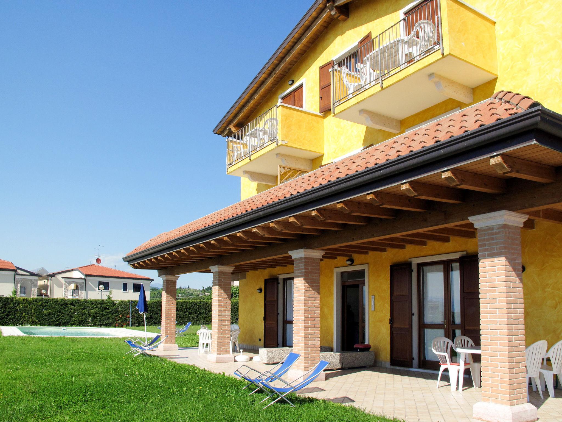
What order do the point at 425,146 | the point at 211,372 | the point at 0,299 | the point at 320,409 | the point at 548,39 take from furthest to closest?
the point at 0,299
the point at 211,372
the point at 548,39
the point at 320,409
the point at 425,146

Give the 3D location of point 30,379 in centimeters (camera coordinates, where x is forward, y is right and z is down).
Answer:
(984, -515, 346)

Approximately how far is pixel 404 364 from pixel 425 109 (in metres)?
6.09

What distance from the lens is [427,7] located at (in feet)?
36.4

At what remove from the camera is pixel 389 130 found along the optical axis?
11898mm

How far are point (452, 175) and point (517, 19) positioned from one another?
590cm

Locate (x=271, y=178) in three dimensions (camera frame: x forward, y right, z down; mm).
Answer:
(17234, -341, -1181)

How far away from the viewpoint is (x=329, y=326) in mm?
14031

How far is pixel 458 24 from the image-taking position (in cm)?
928

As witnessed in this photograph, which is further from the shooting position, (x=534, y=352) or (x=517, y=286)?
(x=534, y=352)

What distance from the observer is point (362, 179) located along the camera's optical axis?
21.7 feet

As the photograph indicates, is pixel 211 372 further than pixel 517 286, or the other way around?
pixel 211 372

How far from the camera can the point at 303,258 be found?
33.3 ft

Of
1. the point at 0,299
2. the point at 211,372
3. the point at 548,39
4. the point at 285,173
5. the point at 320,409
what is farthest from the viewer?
the point at 0,299

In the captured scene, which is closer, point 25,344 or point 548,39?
point 548,39

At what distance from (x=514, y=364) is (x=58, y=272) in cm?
5589

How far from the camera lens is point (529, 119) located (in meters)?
4.75

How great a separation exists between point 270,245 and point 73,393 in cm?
514

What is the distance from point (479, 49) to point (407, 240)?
13.6 feet

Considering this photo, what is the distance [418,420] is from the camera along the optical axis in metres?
6.64

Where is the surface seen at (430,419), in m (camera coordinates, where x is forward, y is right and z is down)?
(6.66, 2.08, 2.89)

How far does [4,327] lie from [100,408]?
23.4 meters

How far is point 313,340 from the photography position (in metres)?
9.96
